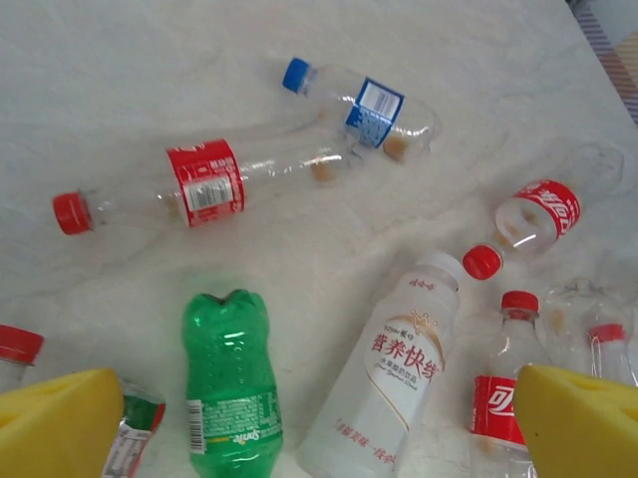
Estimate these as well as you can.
<question>how far forward along the approach axis is the white-labelled bottle at pixel [389, 378] relative to the finger tips
(in centimeters) No need to be exact.</question>
<answer>13 centimeters.</answer>
<question>Find the distance between the green bottle at pixel [229, 383] and the camera. (in centimeters) No need to be exact.</question>
<answer>25 centimeters.</answer>
<question>Work out how far left or right the white-labelled bottle at pixel [389, 378] is from the claw. (in centimeters) No need to be exact.</question>
<answer>Right: 5 centimeters.</answer>
<question>In which direction and by how much should the end effector translate sideways to align with the green bottle at pixel [229, 383]? (in centimeters) No need to be exact.</question>
<answer>Left: 5 centimeters.</answer>
